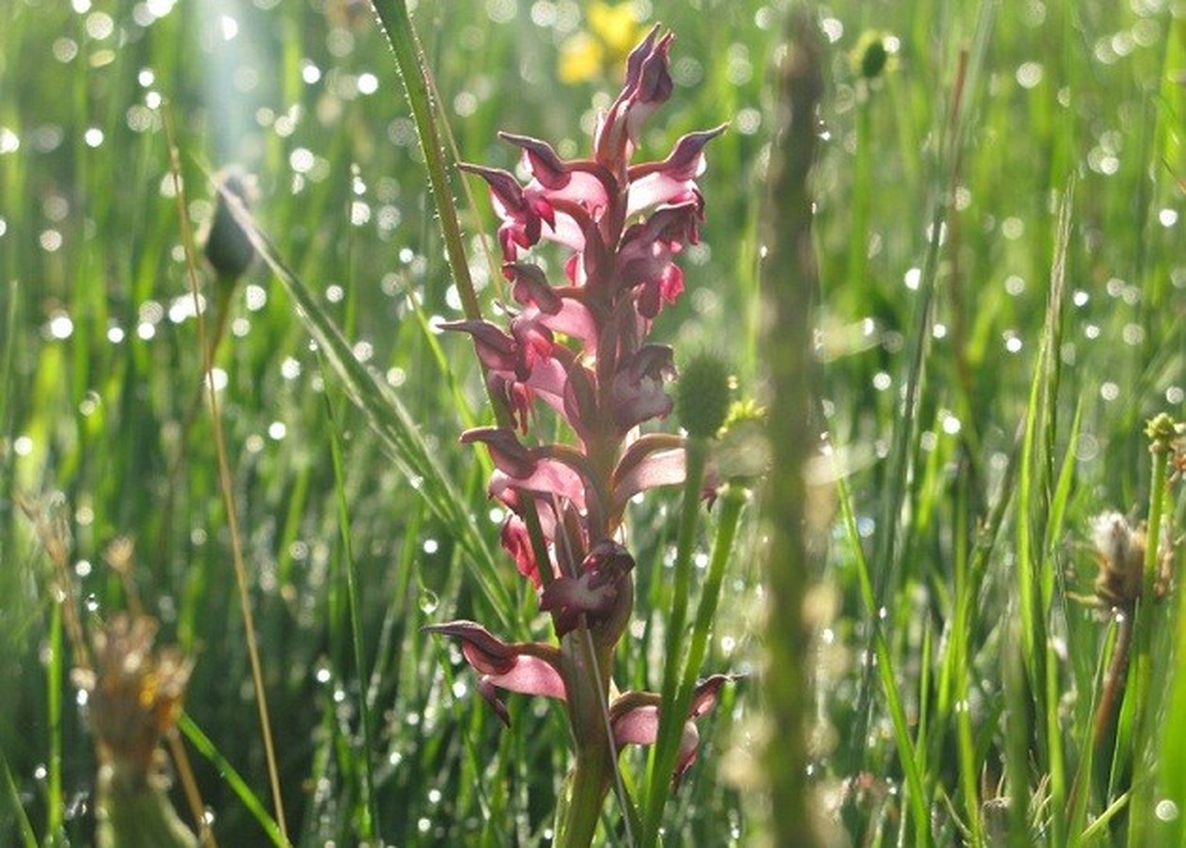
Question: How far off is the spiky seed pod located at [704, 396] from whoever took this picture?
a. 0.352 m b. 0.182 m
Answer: a

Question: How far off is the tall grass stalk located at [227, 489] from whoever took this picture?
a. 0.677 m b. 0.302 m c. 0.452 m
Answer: c

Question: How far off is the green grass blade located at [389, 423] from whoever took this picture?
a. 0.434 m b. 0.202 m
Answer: a

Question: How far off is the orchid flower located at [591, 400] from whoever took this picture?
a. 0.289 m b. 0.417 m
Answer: b

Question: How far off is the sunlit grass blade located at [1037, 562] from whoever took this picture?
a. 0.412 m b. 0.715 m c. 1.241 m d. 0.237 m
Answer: a

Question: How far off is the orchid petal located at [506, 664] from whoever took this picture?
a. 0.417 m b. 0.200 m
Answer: a

